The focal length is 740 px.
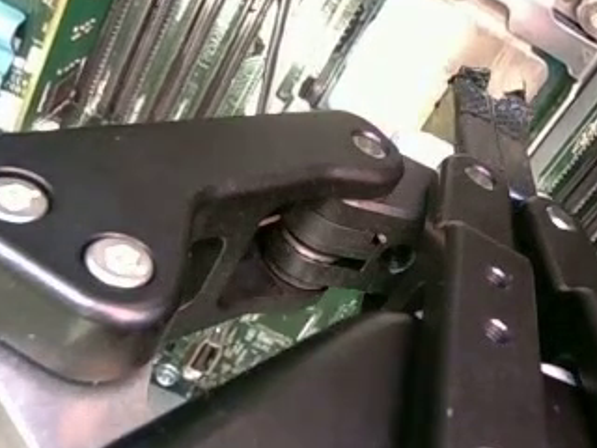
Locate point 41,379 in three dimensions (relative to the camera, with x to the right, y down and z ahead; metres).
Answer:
(-0.023, 0.014, 0.073)

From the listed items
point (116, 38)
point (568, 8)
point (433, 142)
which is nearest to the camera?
point (433, 142)

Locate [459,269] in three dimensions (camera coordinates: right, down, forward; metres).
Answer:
(0.020, 0.006, 0.089)

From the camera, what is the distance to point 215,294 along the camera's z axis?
0.102 metres

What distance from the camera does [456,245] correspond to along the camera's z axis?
94 mm

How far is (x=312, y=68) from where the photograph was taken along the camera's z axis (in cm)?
18.2

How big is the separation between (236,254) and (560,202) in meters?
0.120

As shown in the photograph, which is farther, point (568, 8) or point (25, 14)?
point (25, 14)

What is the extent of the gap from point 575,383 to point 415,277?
27 mm

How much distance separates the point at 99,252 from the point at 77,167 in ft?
0.044

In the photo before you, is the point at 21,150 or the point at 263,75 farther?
the point at 263,75

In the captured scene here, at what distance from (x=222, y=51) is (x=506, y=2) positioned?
0.229ft

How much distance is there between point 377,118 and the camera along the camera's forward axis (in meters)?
0.182

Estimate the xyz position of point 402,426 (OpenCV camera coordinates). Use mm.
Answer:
(10, 20, 73)

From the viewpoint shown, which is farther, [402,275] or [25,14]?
[25,14]

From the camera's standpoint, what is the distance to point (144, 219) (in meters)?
0.080

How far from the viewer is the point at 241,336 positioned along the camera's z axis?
0.240 m

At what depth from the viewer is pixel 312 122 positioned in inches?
4.39

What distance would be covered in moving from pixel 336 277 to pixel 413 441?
4.6 centimetres

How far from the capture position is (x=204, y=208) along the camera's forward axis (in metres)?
0.088

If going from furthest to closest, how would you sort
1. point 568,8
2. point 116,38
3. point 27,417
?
point 116,38, point 568,8, point 27,417

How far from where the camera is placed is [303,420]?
0.070 m
